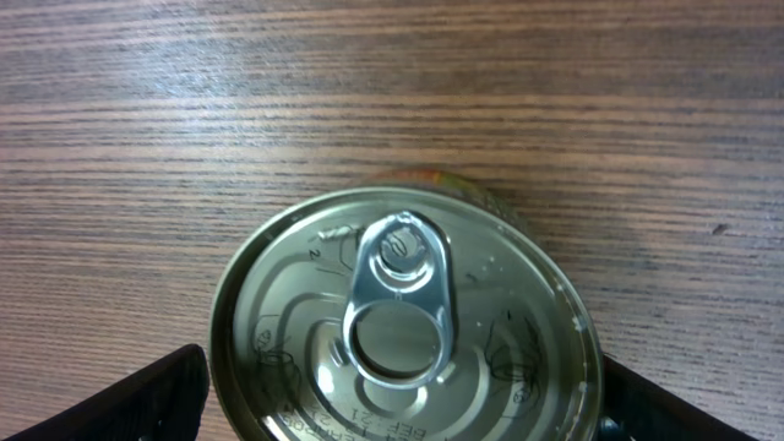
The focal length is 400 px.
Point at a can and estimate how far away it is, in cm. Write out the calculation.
Pixel: (404, 332)
Opposite edges: (213, 305), (582, 305)
Apparent size = 582 − 213 = 369 px
Real size ≈ 6.9 cm
Distance from the camera = focal length × real size / apparent size = 400 × 6.9 / 369 = 7.5 cm
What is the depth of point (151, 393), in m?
0.073
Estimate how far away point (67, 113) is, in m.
0.112
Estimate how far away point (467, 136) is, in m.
0.093
